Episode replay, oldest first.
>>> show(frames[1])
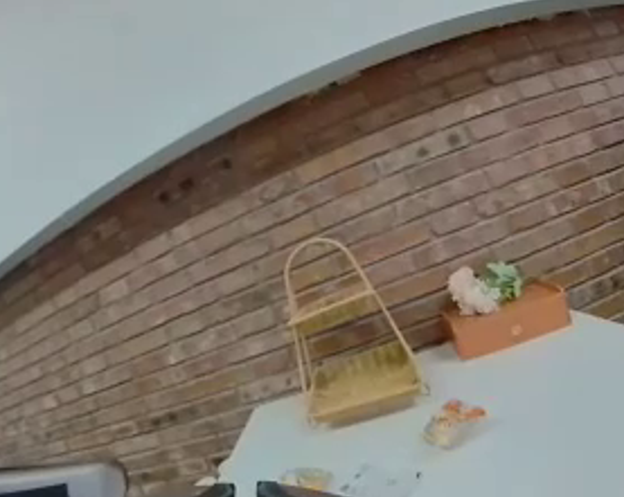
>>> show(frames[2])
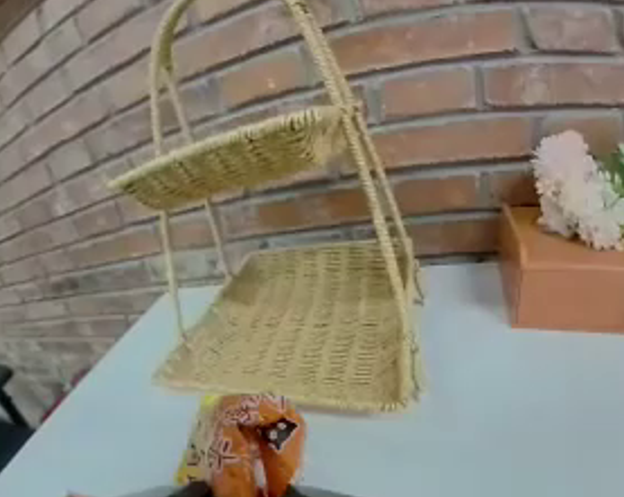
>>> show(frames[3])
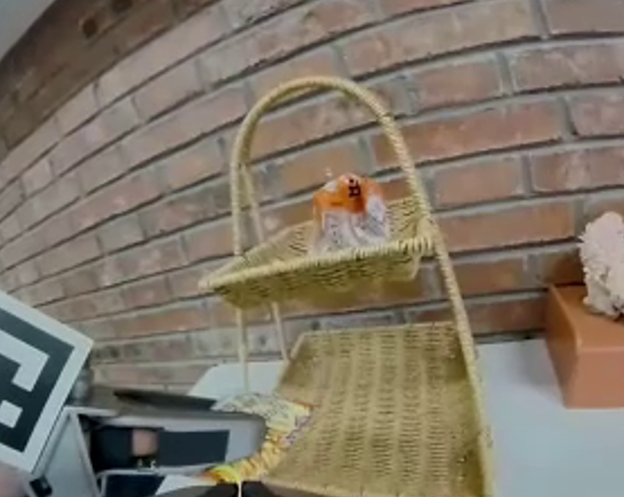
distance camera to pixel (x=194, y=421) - 15 cm
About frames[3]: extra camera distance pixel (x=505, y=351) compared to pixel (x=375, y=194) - 20 cm
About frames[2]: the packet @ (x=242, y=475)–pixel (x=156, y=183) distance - 19 cm
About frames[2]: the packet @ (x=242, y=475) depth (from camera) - 8 cm
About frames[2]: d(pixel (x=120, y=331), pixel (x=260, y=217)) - 45 cm
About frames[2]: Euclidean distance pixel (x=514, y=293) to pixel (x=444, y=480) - 20 cm
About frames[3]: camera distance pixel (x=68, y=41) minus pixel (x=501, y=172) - 7 cm
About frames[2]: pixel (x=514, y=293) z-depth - 32 cm
